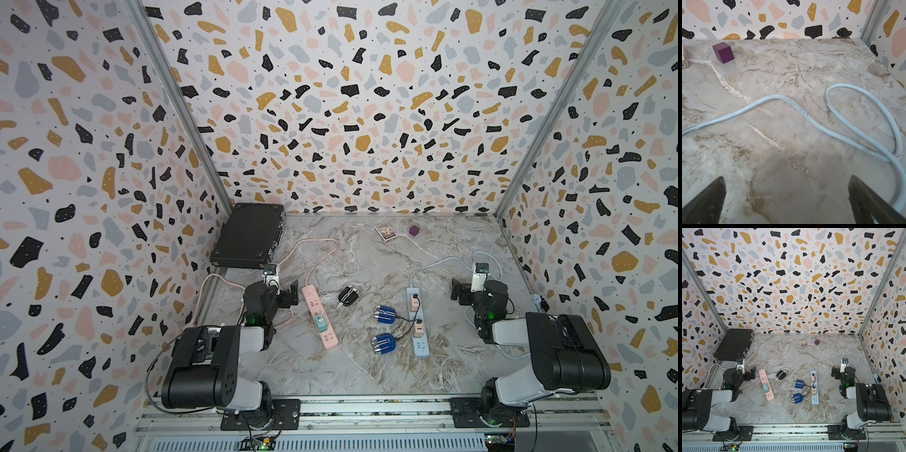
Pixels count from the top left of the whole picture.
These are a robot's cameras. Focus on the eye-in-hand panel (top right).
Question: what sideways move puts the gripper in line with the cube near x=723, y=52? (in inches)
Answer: Roughly 5.6 inches left for the cube near x=723, y=52.

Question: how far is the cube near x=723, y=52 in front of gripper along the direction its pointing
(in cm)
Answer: Something like 23.7 centimetres.

